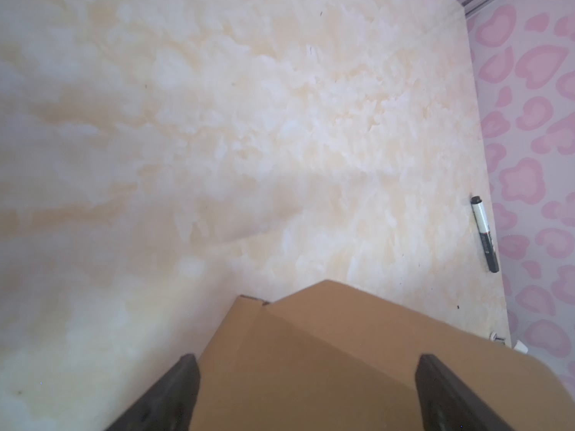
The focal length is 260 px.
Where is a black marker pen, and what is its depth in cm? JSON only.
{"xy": [481, 219], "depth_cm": 46.9}
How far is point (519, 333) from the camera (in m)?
0.583
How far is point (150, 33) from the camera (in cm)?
16.7
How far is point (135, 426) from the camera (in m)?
0.063
